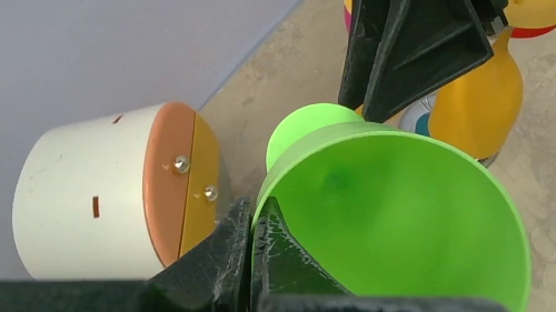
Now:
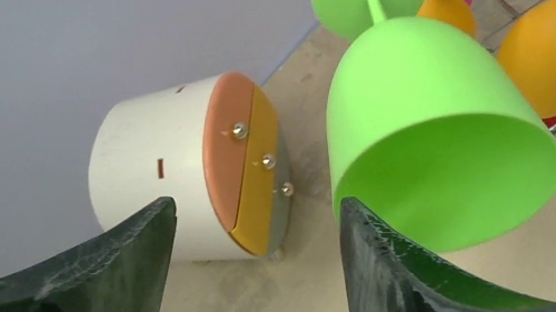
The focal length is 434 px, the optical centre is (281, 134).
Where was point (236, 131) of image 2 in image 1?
[177, 165]
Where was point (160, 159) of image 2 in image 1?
[95, 196]
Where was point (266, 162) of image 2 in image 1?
[208, 194]
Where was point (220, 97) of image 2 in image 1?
[161, 129]
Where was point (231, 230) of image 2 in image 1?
hidden
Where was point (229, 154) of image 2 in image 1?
[170, 189]
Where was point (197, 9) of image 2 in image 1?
[134, 30]
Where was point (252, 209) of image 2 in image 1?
[195, 245]
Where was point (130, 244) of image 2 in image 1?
on the gripper
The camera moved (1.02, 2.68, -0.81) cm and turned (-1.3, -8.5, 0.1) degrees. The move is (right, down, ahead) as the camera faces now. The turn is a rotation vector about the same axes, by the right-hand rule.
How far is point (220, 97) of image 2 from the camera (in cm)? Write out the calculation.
Match in image 1: (161, 129)
Lens distortion: small
Corrected for the turn = (161, 129) rotated by (1.3, 8.5, -0.1) degrees = (228, 120)
Parallax in y = 120 - 97 = 23 px
Pixels from centre = 120 - 134 = -14 px
Depth = (focal length × move down - pixels from centre × move ahead) / parallax = (434 × 2.68 - (-14) × (-0.81)) / 23 = (1163.12 - 11.34) / 23 = 1151.78 / 23 = 50.1 cm
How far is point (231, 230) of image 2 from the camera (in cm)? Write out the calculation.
Match in image 1: hidden, so can't triangulate
Depth by eye ≈ 48.0 cm
